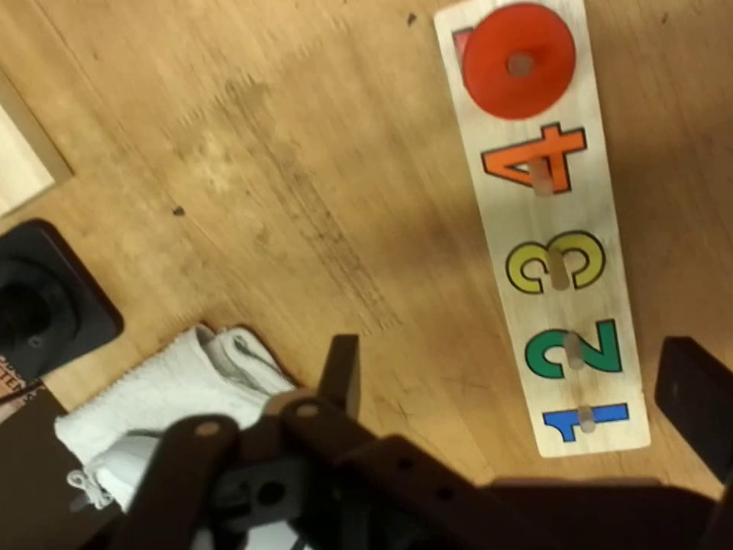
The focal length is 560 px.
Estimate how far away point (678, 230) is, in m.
0.24
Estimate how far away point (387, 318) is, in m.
0.28
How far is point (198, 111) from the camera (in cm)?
25.2
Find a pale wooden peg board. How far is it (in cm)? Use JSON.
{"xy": [524, 213], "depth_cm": 24.5}
